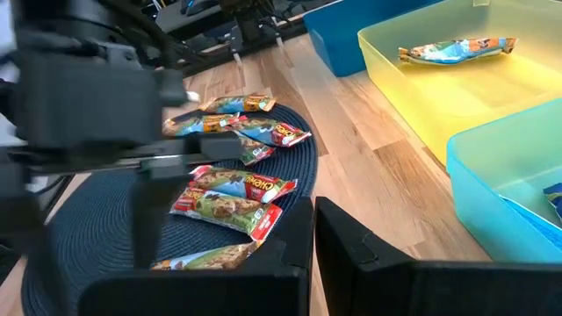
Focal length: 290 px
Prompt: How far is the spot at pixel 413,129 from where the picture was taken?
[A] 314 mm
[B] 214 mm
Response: A

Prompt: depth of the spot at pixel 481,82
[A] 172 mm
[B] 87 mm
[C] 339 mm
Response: C

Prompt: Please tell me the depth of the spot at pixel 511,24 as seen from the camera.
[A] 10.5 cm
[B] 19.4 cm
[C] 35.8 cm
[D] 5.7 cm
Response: C

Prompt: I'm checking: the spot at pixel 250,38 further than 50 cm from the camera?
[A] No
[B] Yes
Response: B

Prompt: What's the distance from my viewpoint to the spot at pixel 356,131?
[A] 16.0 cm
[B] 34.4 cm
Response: B

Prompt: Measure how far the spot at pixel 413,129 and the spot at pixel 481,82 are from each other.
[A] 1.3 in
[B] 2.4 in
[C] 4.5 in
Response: C

